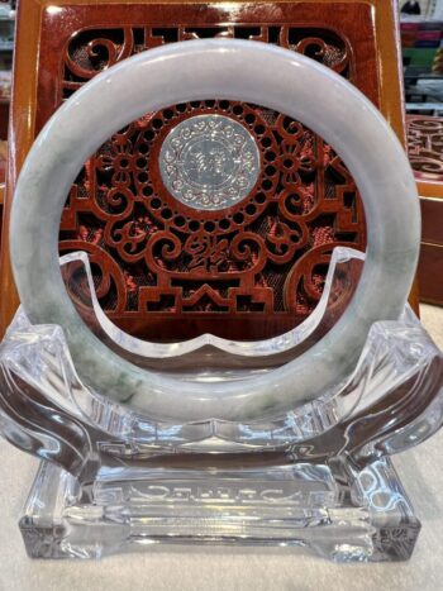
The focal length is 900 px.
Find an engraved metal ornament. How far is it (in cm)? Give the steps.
Location: (209, 162)
Endpoints: (160, 161), (258, 163)
Span in pixels = √((258 - 160)² + (163 - 161)²) = 98 px
True span ≈ 2.3 cm
Depth = focal length · true span / span in pixels = 900 · 2.3 / 98 = 21.1 cm
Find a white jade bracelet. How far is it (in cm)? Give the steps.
Location: (242, 85)
Endpoints: (10, 225), (417, 203)
Span in pixels = √((417 - 10)² + (225 - 203)²) = 408 px
True span ≈ 7.3 cm
Depth = focal length · true span / span in pixels = 900 · 7.3 / 408 = 16.1 cm
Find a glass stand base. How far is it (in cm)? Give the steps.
Location: (222, 511)
Endpoints: (24, 511), (411, 508)
Span in pixels = √((411 - 24)² + (511 - 508)²) = 387 px
True span ≈ 7.4 cm
Depth = focal length · true span / span in pixels = 900 · 7.4 / 387 = 17.2 cm
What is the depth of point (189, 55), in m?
0.156
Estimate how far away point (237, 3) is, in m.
0.205
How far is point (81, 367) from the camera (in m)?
0.170
